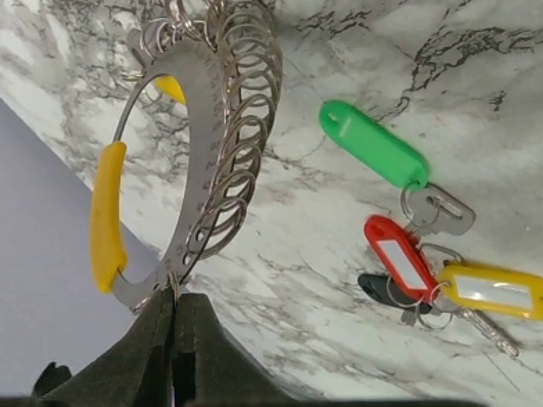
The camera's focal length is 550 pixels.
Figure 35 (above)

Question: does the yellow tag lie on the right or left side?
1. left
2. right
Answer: 2.

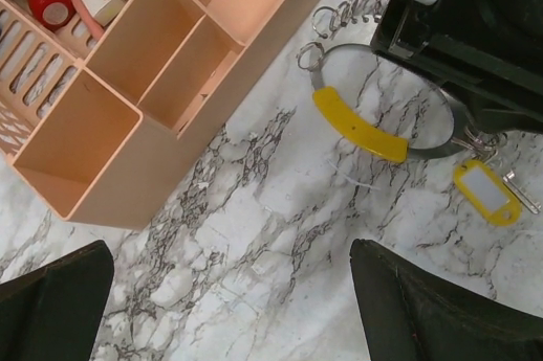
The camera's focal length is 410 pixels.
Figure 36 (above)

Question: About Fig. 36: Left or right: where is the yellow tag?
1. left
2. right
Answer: 2.

